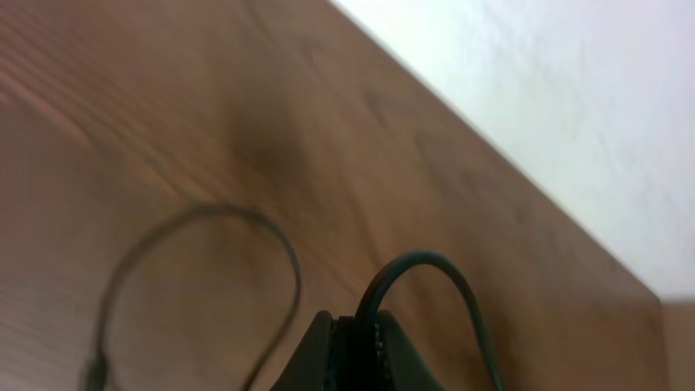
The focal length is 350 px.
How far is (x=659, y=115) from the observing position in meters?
0.483

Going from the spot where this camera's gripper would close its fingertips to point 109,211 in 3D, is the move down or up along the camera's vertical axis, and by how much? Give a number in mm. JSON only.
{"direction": "up", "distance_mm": 22}

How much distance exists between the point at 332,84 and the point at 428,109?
17.0 cm

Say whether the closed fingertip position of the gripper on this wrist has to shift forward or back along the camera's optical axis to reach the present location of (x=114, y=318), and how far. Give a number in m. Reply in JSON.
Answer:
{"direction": "forward", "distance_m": 0.172}

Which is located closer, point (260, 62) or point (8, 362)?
point (8, 362)

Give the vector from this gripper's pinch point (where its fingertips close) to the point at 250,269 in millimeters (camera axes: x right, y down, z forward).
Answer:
(-94, 36, 238)

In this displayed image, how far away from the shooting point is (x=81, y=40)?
303 mm

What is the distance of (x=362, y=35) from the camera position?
50.3cm

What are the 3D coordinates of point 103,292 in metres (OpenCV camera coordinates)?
(-0.190, 0.074, 0.268)

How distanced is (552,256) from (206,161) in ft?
1.956

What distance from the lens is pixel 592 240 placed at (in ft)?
2.407

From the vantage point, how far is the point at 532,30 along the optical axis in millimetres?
447

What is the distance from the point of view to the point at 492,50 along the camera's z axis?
1.590 ft

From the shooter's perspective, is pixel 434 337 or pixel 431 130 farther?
pixel 431 130

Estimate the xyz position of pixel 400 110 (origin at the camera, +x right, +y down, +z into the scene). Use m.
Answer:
(0.071, -0.124, 0.505)

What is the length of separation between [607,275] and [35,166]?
3.040ft

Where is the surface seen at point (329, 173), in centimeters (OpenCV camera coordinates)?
(-2.4, -2.7, 41.0)

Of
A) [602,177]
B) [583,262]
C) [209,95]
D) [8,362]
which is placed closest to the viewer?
[8,362]

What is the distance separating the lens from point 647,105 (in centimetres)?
47.7

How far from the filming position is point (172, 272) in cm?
29.7

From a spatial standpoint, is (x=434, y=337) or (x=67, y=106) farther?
(x=434, y=337)

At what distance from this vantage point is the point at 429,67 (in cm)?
53.8

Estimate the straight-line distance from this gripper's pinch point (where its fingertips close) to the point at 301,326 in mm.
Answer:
272

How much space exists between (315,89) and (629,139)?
1.566 feet

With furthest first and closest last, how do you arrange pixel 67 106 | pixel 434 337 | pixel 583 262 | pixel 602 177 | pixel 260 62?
1. pixel 583 262
2. pixel 602 177
3. pixel 434 337
4. pixel 260 62
5. pixel 67 106

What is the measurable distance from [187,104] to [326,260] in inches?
8.23

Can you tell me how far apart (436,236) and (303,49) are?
0.297 m
